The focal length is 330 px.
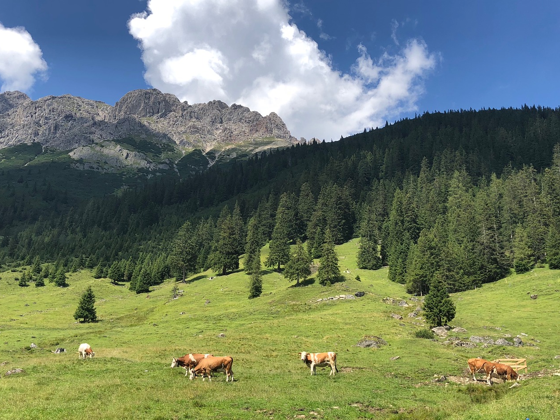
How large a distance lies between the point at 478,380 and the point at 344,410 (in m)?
16.8

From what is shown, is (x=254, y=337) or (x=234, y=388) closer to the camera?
(x=234, y=388)

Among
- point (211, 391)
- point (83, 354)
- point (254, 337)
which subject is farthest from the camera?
point (254, 337)

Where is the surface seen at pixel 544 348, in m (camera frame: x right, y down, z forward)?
(34.10, 17.96, 42.31)

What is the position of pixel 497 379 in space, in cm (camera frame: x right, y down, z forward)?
(1918, 1499, 2894)

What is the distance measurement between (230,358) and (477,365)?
22.5m

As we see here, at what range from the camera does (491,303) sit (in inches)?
2971

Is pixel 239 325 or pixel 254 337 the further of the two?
pixel 239 325

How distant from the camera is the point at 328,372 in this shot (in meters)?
33.7

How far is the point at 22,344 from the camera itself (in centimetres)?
5167

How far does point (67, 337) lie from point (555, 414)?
70216 millimetres

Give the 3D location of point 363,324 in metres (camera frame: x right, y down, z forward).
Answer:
(15.05, 20.85, 59.33)

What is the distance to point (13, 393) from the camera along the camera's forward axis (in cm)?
2239

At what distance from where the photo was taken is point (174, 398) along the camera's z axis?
71.2 ft

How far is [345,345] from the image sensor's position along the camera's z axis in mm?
47833

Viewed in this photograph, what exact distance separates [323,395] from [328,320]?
4047 cm

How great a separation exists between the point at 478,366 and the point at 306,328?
104 ft

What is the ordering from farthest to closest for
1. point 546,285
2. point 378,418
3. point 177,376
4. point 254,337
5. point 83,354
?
point 546,285, point 254,337, point 83,354, point 177,376, point 378,418

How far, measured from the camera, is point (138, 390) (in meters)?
23.7

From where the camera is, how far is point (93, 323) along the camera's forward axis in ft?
253

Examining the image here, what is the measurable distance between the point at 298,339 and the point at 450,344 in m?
22.1

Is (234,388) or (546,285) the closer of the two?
(234,388)

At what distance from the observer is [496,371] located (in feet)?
93.8
